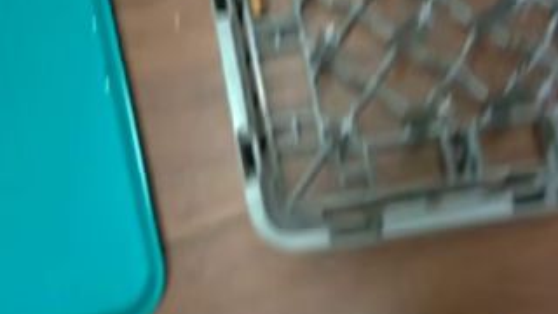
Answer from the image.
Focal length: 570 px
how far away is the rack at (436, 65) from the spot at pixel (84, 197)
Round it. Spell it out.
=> twenty-seven centimetres
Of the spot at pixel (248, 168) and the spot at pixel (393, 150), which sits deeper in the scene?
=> the spot at pixel (393, 150)
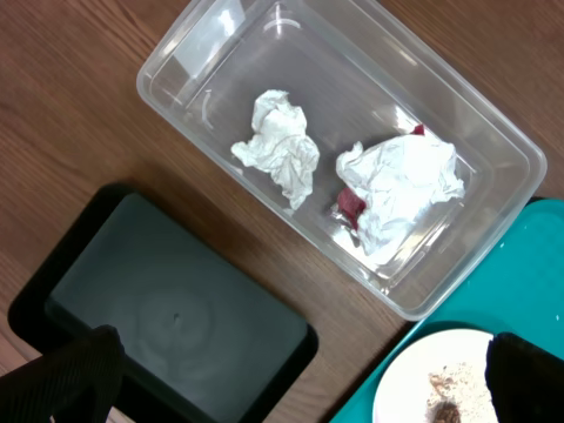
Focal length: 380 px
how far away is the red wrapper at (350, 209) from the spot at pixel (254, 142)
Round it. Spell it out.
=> twelve centimetres
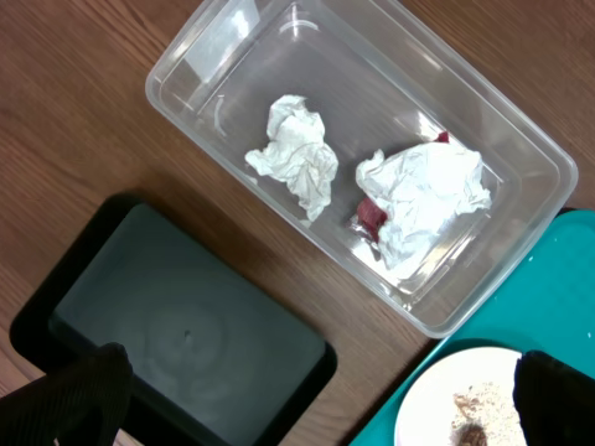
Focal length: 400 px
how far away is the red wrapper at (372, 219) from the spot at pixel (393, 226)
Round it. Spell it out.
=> three centimetres
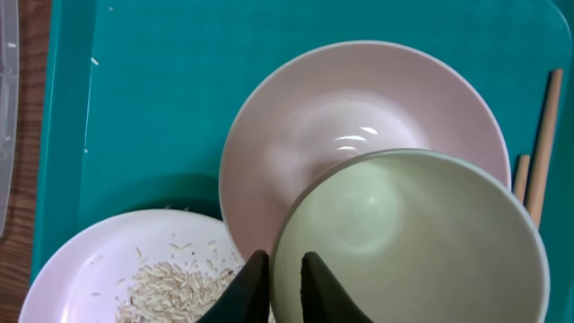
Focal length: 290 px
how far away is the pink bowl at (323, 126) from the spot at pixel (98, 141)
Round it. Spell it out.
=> fourteen centimetres
